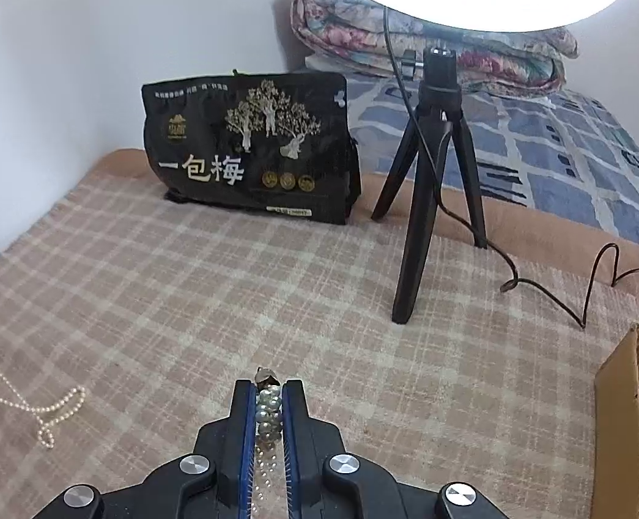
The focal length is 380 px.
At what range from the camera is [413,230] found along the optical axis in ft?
0.900

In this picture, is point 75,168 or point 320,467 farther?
point 75,168

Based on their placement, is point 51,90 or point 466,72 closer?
point 51,90

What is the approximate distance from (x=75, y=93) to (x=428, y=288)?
1.755ft

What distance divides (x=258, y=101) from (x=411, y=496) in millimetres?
339

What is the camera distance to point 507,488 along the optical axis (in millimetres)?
177

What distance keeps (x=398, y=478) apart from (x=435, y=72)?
260 mm

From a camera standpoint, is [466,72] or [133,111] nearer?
[133,111]

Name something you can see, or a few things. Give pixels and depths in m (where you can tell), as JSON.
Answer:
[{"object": "tripod", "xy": [429, 164], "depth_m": 0.254}, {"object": "multi-strand pearl necklace", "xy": [267, 414]}, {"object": "open cardboard box", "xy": [613, 414]}, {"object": "thin pearl strand", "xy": [44, 414]}]

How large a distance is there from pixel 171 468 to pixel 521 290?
0.315 metres

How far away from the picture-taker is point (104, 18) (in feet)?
1.407

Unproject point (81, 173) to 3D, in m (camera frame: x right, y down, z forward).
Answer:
(-0.358, -0.141, 0.485)

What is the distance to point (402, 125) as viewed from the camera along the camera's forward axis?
0.620 m

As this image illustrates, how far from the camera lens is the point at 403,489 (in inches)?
2.78

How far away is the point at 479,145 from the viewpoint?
57.9cm

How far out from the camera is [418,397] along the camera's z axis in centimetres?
23.2

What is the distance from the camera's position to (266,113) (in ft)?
1.102

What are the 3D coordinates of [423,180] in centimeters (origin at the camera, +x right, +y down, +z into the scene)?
(7.5, -5.7, 26.1)
